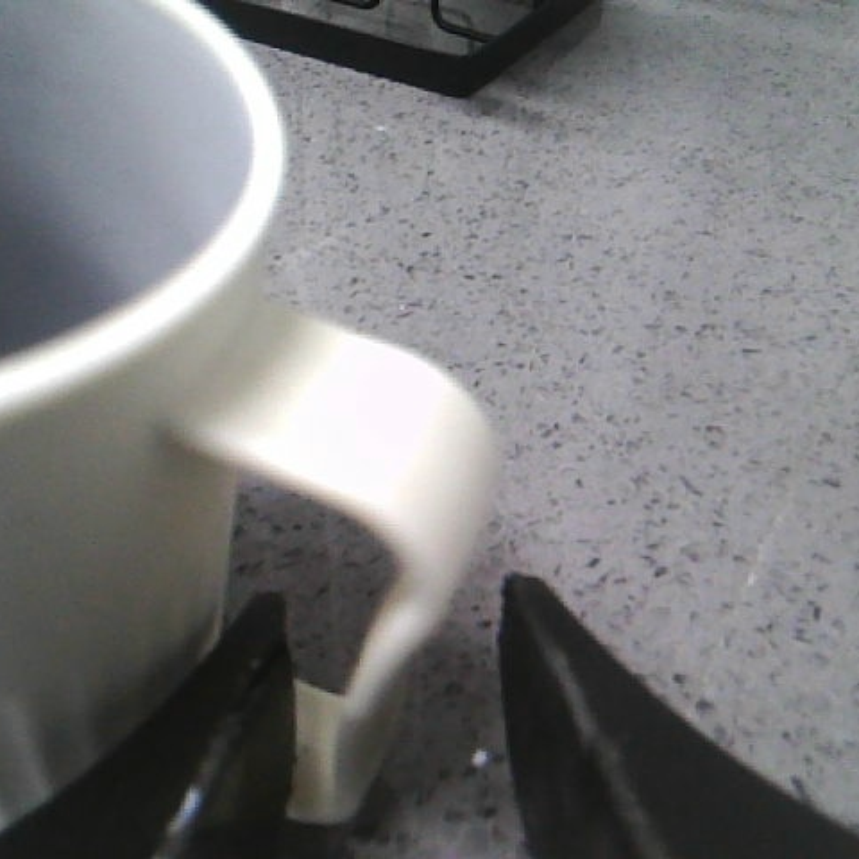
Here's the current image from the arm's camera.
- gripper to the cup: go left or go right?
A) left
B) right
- A
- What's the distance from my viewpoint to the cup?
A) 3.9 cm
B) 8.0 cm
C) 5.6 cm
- C
